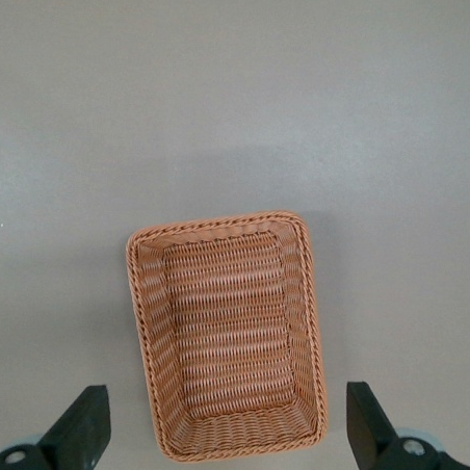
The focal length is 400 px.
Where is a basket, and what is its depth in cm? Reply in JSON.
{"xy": [222, 286], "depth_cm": 59.0}
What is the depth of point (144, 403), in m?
0.613
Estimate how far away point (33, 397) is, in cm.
61.4
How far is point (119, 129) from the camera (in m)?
0.572
